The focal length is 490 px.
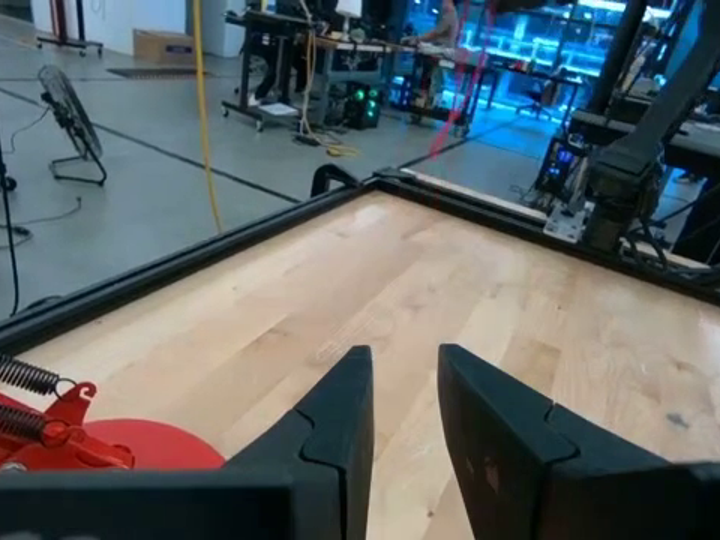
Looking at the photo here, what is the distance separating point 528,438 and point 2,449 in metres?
0.21

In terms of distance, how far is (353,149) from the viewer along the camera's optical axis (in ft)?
14.47

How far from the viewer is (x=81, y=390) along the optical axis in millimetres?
201

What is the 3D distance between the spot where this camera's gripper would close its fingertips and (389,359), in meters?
0.31

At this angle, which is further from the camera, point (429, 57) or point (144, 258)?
point (429, 57)

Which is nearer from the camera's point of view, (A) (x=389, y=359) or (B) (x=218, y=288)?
(A) (x=389, y=359)

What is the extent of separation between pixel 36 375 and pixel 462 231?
1.995 feet

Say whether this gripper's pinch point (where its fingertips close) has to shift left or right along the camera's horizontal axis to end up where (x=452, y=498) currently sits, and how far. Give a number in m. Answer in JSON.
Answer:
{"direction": "right", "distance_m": 0.049}

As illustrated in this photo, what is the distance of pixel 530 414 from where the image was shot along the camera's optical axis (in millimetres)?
70

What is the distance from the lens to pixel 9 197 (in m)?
2.37

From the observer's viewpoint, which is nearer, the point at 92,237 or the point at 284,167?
the point at 92,237

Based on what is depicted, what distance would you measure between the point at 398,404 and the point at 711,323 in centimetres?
47.5

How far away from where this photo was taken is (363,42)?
454.0 cm

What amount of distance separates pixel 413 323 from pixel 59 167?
3023mm

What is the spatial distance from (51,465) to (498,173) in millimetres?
4212

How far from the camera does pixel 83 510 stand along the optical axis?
1.38 inches

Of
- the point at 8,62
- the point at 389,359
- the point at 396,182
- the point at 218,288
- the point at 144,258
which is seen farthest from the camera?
the point at 8,62

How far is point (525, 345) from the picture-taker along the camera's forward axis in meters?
0.48

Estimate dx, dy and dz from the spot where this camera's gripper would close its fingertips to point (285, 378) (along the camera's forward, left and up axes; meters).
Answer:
(0.262, 0.066, -0.063)

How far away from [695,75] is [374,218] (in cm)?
46.3

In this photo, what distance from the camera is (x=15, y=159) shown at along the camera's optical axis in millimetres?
2769

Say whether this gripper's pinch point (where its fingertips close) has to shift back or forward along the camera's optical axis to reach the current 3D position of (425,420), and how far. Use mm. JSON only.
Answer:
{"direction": "forward", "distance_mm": 250}

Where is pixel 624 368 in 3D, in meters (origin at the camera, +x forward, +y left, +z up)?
(0.476, -0.260, -0.097)

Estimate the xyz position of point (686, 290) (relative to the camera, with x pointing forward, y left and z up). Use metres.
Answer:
(0.675, -0.455, -0.028)

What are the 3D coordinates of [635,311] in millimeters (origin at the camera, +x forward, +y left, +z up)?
(595, -338, -51)

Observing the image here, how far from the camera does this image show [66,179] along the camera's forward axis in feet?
8.77

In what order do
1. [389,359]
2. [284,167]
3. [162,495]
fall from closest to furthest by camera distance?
1. [162,495]
2. [389,359]
3. [284,167]
